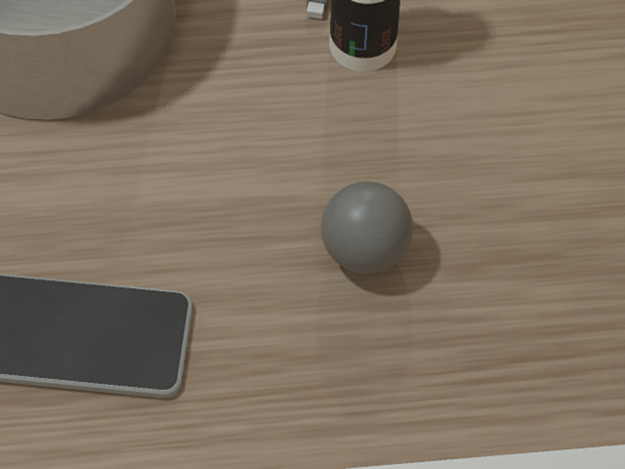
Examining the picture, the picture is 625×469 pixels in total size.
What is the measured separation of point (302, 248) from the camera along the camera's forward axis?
1338mm

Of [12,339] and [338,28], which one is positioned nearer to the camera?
[12,339]

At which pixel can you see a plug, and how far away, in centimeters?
[315, 8], 142.3 centimeters

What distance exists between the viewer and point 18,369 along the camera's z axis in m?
1.28

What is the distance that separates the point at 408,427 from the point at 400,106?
0.23 metres

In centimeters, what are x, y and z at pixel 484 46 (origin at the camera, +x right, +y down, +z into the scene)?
(11.4, -12.5, 142.0)

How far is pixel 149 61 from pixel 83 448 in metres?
0.27

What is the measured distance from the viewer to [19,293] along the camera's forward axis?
1309mm

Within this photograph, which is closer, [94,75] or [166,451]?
[166,451]

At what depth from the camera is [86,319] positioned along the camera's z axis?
1300mm

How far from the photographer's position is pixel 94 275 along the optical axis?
1326mm

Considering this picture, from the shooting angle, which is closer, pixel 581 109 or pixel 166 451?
pixel 166 451

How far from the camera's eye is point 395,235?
1291 millimetres

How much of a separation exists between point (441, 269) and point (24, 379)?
0.871ft

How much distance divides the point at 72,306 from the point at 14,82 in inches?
5.94

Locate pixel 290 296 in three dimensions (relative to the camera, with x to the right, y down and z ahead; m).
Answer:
(-0.014, 0.038, 1.320)

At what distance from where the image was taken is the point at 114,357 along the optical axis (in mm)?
1287

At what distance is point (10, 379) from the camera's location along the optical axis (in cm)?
128.1
